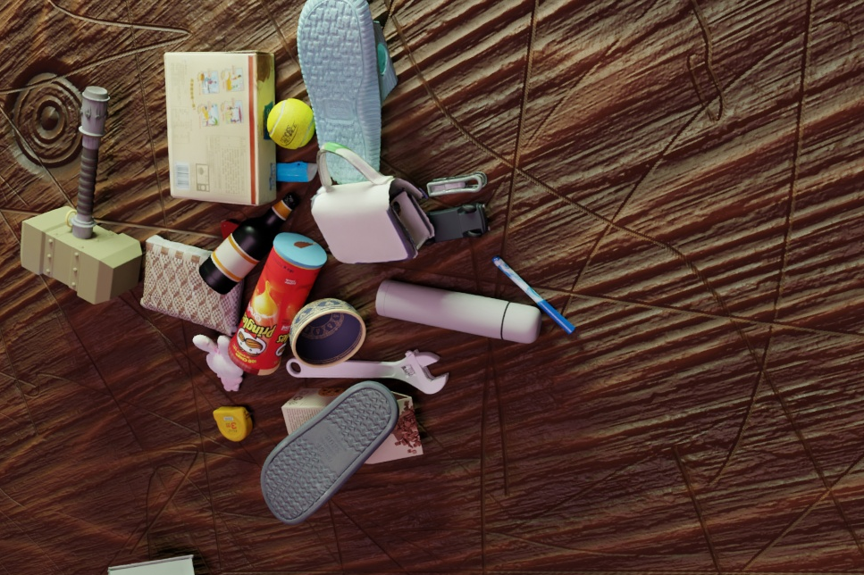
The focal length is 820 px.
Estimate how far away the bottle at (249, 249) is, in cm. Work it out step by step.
Edges: (207, 284), (298, 195)
Real size across the view ≈ 18.9 cm
Size in the image = sqrt((298 - 207)^2 + (284 - 195)^2) = 127 px
Distance = focal length * real size / size in the image = 820 * 18.9 / 127 = 122.0 cm
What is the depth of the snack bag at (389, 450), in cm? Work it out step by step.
Edges: (283, 421), (418, 430)
Real size across the view ≈ 20.9 cm
Size in the image = sqrt((418 - 283)^2 + (430 - 421)^2) = 135 px
Distance = focal length * real size / size in the image = 820 * 20.9 / 135 = 126.9 cm
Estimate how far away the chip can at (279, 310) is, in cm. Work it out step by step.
Edges: (306, 236), (244, 371)
Real size across the view ≈ 22.4 cm
Size in the image = sqrt((306 - 244)^2 + (371 - 236)^2) = 149 px
Distance = focal length * real size / size in the image = 820 * 22.4 / 149 = 123.3 cm
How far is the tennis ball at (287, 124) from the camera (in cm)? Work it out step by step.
Edges: (292, 98), (292, 150)
Real size across the view ≈ 7.1 cm
Size in the image = 150 - 98 = 52 px
Distance = focal length * real size / size in the image = 820 * 7.1 / 52 = 112.0 cm
